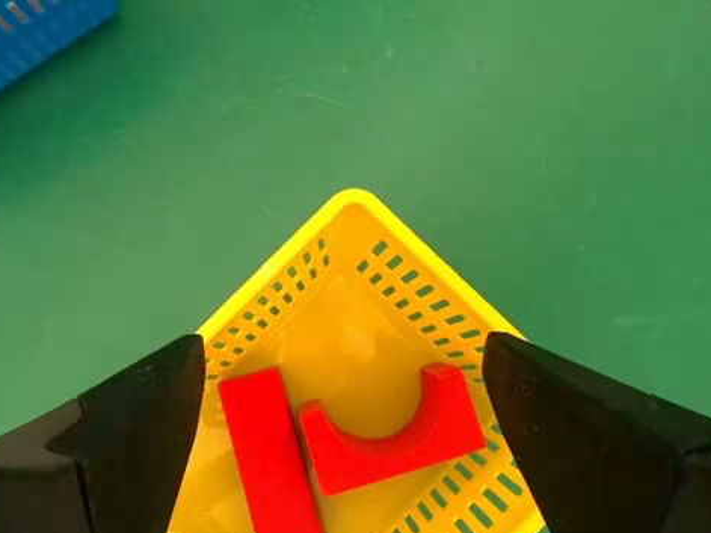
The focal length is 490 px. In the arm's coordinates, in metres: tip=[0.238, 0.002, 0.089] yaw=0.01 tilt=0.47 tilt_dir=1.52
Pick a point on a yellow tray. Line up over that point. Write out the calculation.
Yellow tray: at (352, 310)
Going straight down, the gripper lands at: (317, 351)
Error right in the image ~ 0.014 m
Error up in the image ~ 0.018 m
Image right, in the arm's axes = (cos(yaw), sin(yaw)) = (cos(0.01), sin(0.01)) = (1.000, 0.010)
Image up, in the arm's axes = (-sin(yaw), cos(yaw)) = (-0.010, 1.000)
Move = error right * image right + error up * image up = 0.014 * (1.000, 0.010) + 0.018 * (-0.010, 1.000) = (0.014, 0.018) m
Target = tip + move = (0.238, 0.002) + (0.014, 0.018) = (0.252, 0.020) m
Length of the move = sqrt(0.014**2 + 0.018**2) = 0.023 m
Lined up already (within 0.02 m)? 0.023 >= 0.02, so no
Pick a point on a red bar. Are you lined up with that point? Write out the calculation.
Red bar: at (286, 520)
Going straight down, the gripper lands at: (317, 351)
Error right in the image ~ -0.014 m
Error up in the image ~ -0.062 m
Image right, in the arm's axes = (cos(yaw), sin(yaw)) = (cos(0.01), sin(0.01)) = (1.000, 0.010)
Image up, in the arm's axes = (-sin(yaw), cos(yaw)) = (-0.010, 1.000)
Move = error right * image right + error up * image up = -0.014 * (1.000, 0.010) + (-0.062) * (-0.010, 1.000) = (-0.013, -0.062) m
Target = tip + move = (0.238, 0.002) + (-0.013, -0.062) = (0.225, -0.060) m
Length of the move = sqrt((-0.013)**2 + (-0.062)**2) = 0.063 m
Lined up (within 0.02 m)? 0.063 >= 0.02, so no
